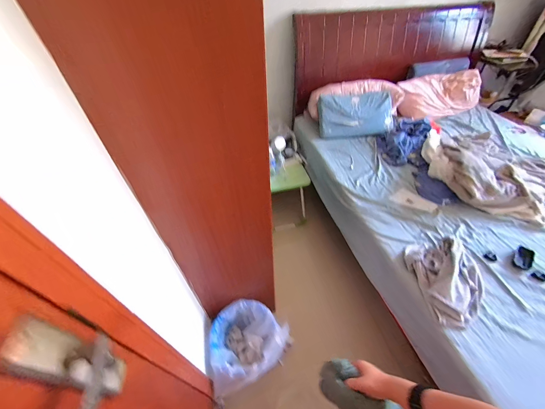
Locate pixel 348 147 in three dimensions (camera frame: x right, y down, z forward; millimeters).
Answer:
(505, -382, 1559)

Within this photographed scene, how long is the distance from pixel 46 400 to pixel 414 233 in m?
1.18

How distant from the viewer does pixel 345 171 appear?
4.499 ft

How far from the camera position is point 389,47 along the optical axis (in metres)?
1.78

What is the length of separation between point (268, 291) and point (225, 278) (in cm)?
24.2

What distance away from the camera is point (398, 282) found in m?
0.90

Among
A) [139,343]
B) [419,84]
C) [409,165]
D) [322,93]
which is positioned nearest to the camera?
[139,343]

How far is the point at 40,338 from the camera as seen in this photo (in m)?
0.23

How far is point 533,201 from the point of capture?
104.1cm

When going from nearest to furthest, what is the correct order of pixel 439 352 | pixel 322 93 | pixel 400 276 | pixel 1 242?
1. pixel 1 242
2. pixel 439 352
3. pixel 400 276
4. pixel 322 93

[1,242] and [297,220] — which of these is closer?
[1,242]

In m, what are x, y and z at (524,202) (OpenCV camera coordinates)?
(1.151, -0.008, 1.067)

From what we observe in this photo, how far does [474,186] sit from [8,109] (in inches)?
56.91

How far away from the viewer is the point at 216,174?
0.60 m

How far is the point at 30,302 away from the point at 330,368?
57.9cm

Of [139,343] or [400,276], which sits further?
[400,276]

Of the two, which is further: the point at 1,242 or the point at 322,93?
the point at 322,93

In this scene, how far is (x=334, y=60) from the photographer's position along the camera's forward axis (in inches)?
67.97

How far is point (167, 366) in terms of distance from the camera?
0.53 metres

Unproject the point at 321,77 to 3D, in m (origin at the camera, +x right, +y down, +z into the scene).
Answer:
(0.367, -0.945, 1.738)

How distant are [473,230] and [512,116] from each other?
5.558ft

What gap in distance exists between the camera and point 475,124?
5.975ft

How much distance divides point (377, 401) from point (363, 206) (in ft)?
2.62
